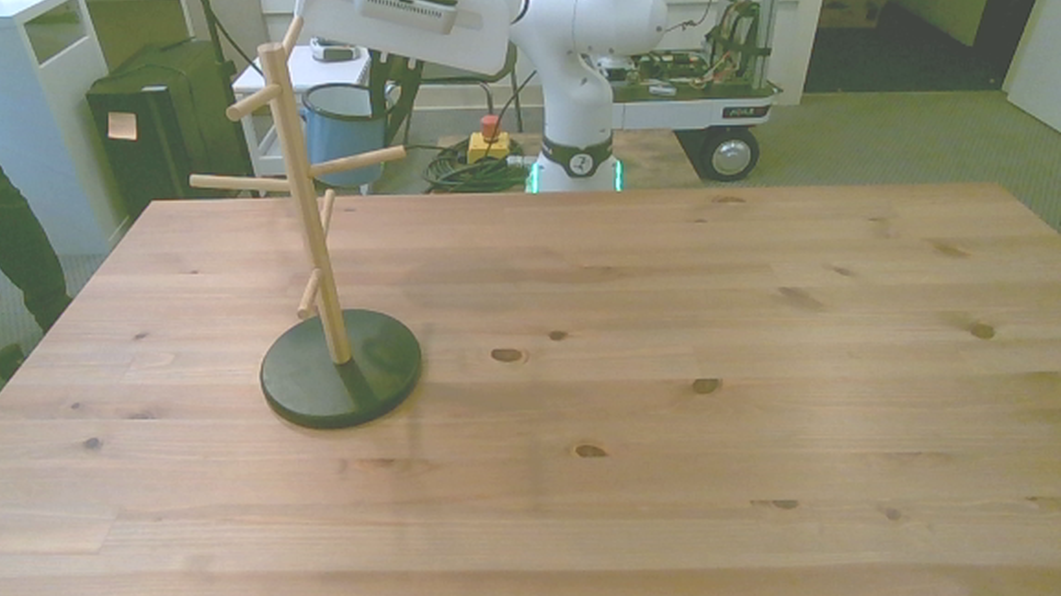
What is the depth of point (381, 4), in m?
0.65
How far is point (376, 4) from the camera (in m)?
0.65
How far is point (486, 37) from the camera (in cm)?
66.4
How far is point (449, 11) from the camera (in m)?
0.65
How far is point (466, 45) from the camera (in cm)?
66.7
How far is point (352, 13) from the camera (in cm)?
65.2
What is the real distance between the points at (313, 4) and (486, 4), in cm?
15.8
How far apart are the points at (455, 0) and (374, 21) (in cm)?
7.7
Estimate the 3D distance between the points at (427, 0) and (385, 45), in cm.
5.7
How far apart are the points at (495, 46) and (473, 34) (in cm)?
2.4
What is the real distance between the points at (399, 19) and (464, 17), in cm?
5.9
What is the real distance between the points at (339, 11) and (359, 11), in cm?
1.9
